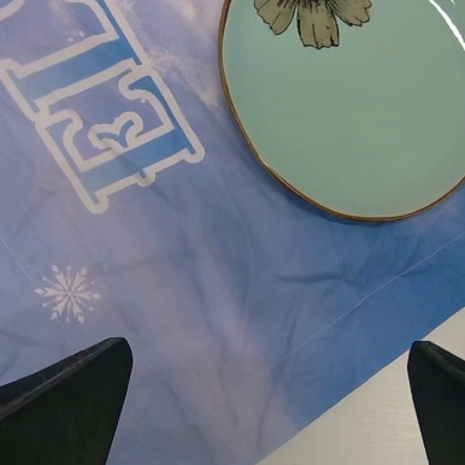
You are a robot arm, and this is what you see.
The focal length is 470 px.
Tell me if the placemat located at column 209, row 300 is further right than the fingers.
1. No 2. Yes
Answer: 1
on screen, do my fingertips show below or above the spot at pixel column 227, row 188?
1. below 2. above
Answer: 1
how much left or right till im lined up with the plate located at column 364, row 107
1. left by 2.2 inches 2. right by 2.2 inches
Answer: 2
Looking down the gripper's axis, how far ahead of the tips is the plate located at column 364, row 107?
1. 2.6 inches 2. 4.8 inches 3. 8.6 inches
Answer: 3
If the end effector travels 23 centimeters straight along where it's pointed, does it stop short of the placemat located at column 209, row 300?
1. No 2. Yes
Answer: 1
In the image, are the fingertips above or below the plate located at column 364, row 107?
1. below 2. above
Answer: 1
